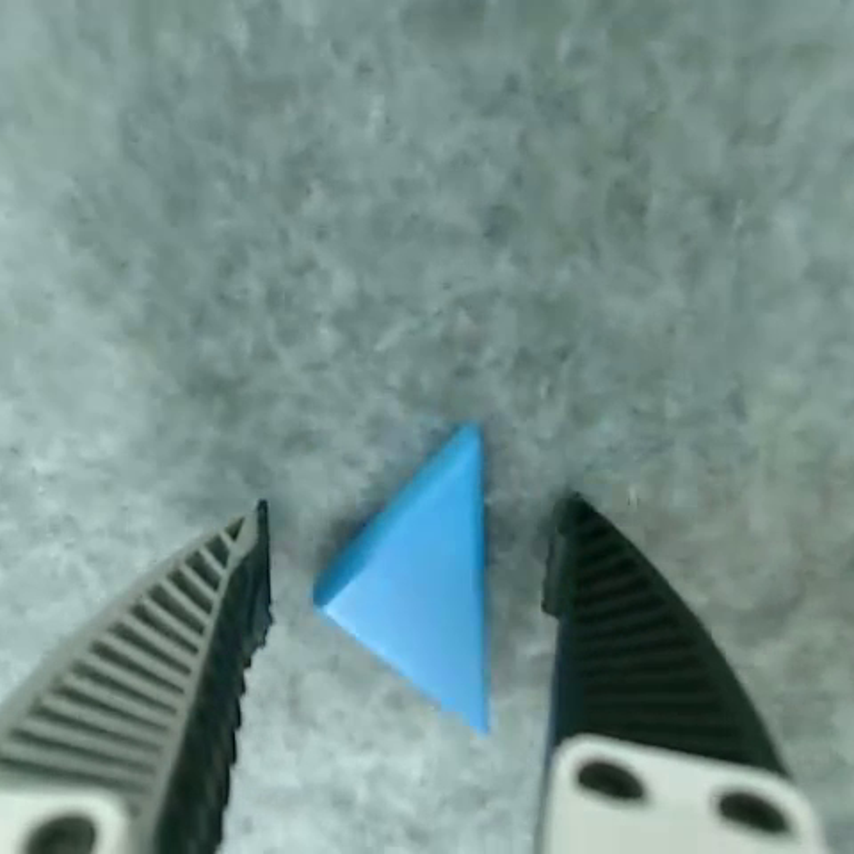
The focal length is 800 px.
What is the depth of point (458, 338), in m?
0.108
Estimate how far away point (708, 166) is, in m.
0.100
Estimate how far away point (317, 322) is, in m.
0.106
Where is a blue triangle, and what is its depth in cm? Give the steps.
Pixel: (418, 577)
Opposite edges: (315, 581), (484, 578)
Size in pixels = sqrt((484 - 315)**2 + (581 - 578)**2) = 169 px
Real size ~ 2.5 cm
Distance from the camera = focal length * real size / size in pixels = 800 * 2.5 / 169 = 11.8 cm
